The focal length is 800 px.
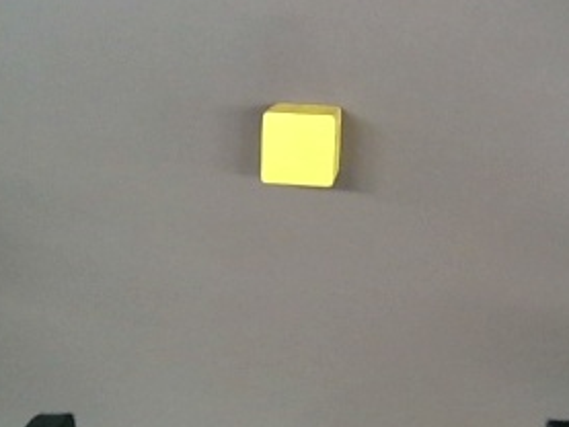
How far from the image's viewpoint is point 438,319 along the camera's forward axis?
2.002ft

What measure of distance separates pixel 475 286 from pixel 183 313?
0.746 ft

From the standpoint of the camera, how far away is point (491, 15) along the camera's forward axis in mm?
544

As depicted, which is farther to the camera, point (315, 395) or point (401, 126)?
point (315, 395)

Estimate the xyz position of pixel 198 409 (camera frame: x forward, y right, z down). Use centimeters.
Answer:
(66.1, -6.7, 15.6)

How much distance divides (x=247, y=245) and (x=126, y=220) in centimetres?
9.5

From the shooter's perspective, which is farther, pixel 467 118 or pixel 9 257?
pixel 9 257

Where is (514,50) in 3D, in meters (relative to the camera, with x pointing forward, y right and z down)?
(0.548, 0.164, -0.116)

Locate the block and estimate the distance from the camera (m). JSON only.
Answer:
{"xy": [300, 146], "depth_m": 0.537}

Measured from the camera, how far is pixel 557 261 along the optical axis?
58.4 centimetres

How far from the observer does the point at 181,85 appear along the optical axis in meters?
0.592

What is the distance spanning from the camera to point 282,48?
22.56 inches

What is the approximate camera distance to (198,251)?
62.5 cm

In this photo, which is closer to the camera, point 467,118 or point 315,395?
point 467,118

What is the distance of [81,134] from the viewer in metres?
0.614

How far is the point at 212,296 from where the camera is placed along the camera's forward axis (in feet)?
2.078

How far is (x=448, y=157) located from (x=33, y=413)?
1.300ft

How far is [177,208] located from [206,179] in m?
0.032
